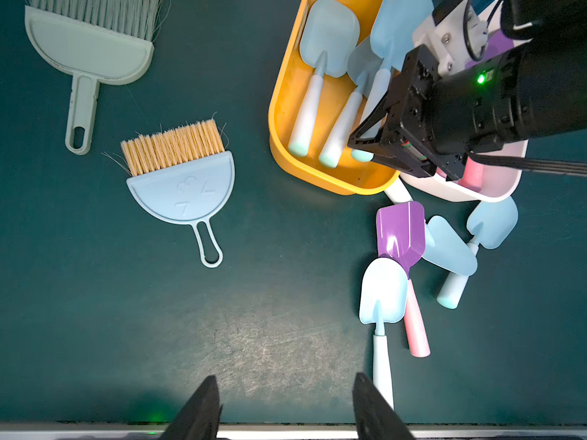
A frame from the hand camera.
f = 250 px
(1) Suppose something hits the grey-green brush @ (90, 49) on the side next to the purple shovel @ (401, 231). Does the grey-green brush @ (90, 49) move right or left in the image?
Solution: left
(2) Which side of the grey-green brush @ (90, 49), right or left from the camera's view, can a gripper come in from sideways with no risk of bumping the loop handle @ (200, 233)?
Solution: left
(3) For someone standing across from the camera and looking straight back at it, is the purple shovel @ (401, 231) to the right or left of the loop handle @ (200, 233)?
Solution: left
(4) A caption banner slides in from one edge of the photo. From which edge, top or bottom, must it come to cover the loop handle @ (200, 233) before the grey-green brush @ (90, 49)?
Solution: bottom
